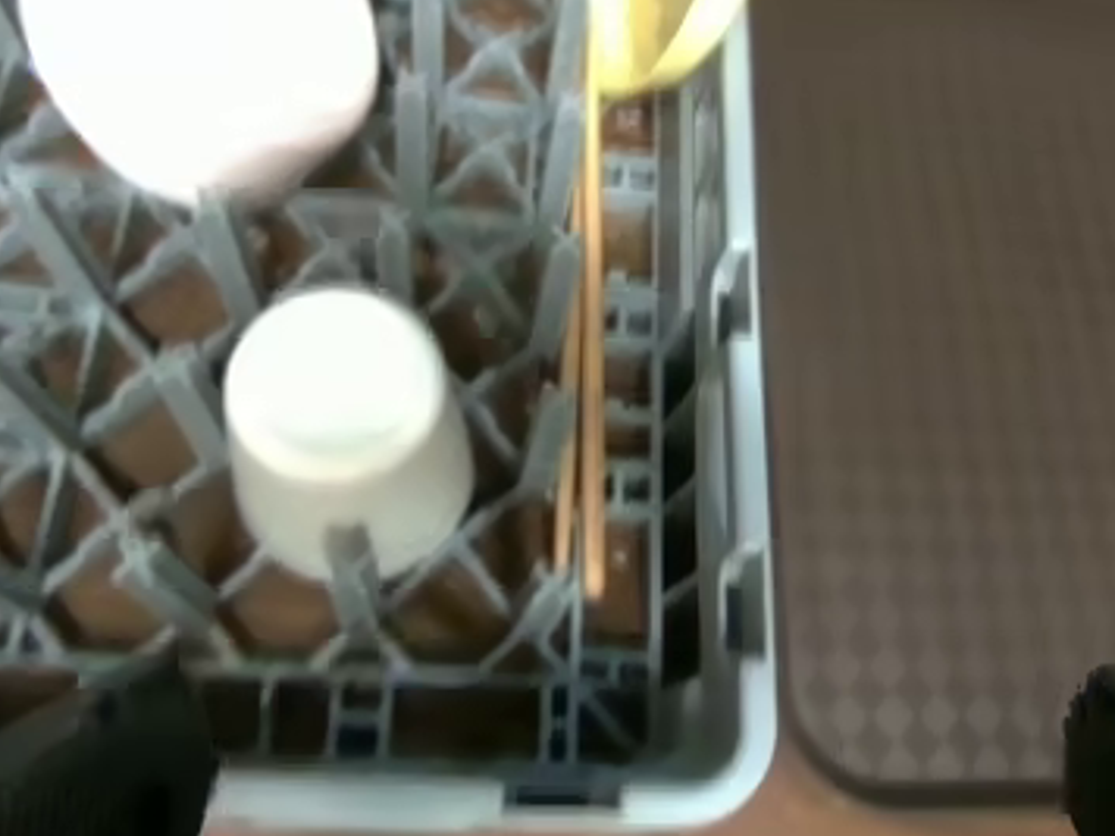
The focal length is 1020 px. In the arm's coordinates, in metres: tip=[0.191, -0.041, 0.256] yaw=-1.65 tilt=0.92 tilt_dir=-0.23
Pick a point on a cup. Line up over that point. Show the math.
Cup: pixel (349, 433)
Where the gripper would land: (494, 788)
Offset right in the picture ≈ -0.045 m
Offset up in the picture ≈ 0.083 m
Picture right, in the arm's axes = (cos(yaw), sin(yaw)) = (cos(-1.65), sin(-1.65)) = (-0.079, -0.997)
Picture up, in the arm's axes = (-sin(yaw), cos(yaw)) = (0.997, -0.079)
Move = offset right × picture right + offset up × picture up = -0.045 × (-0.079, -0.997) + 0.083 × (0.997, -0.079) = (0.086, 0.038) m
Goal = tip + move = (0.191, -0.041) + (0.086, 0.038) = (0.277, -0.003) m
Distance to move = √(0.086² + 0.038²) = 0.094 m
Lined up to begin with (within 0.02 m)? 0.094 ≥ 0.02, so no
